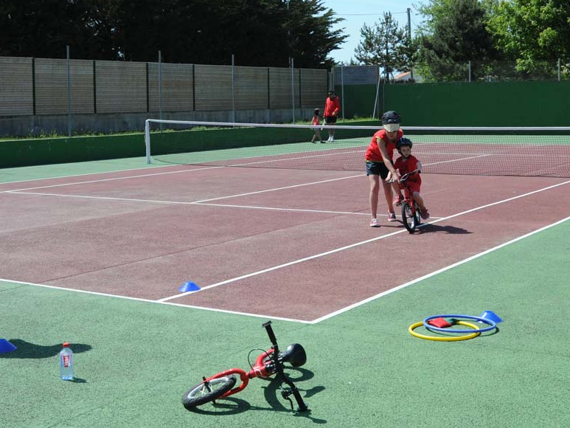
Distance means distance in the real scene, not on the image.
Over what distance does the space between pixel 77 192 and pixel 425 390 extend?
1314 cm

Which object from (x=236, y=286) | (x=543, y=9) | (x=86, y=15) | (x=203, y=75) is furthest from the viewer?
(x=543, y=9)

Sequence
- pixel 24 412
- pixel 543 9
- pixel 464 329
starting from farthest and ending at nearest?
pixel 543 9, pixel 464 329, pixel 24 412

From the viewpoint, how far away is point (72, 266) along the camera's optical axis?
32.0 ft

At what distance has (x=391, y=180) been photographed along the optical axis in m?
11.8

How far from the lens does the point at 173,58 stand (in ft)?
155

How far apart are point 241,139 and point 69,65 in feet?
21.6

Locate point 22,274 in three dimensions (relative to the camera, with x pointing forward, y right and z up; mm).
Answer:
(9333, -2767, -642)

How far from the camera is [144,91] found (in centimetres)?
3250

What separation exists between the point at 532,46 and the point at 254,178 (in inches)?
1456

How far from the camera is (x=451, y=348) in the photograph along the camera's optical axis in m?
6.28

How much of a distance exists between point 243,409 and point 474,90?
3883 centimetres

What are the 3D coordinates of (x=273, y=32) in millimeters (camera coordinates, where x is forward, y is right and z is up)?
(51493, -690, 10659)

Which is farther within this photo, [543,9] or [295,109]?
[543,9]

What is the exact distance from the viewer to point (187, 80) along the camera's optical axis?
34324 millimetres

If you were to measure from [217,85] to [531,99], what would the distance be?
15151mm

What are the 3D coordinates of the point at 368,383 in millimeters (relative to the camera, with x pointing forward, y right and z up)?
(5555, 531, -1079)

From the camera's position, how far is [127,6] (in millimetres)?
44613

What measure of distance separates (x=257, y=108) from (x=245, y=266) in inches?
1141

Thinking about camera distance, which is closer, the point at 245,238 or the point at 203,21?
the point at 245,238

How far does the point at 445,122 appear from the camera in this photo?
43158mm

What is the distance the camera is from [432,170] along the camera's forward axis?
2155 cm

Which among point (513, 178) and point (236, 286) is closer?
point (236, 286)
